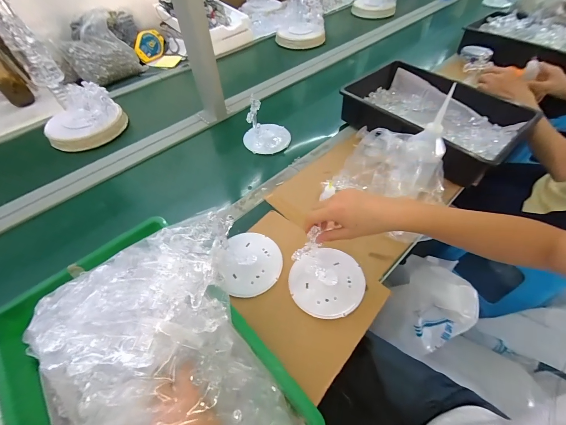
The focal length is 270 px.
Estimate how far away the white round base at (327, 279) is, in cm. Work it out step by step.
Endpoints: (288, 283), (366, 283)
Physical size ≈ 13.6 cm
Size in the image = 366 - 288 = 78 px
Depth = focal length × physical size / size in the image = 270 × 13.6 / 78 = 47.1 cm
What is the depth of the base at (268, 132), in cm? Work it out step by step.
Endpoints: (253, 96), (253, 153)
Physical size ≈ 15.0 cm
Size in the image = 153 - 96 = 57 px
Depth = focal length × physical size / size in the image = 270 × 15.0 / 57 = 71.1 cm
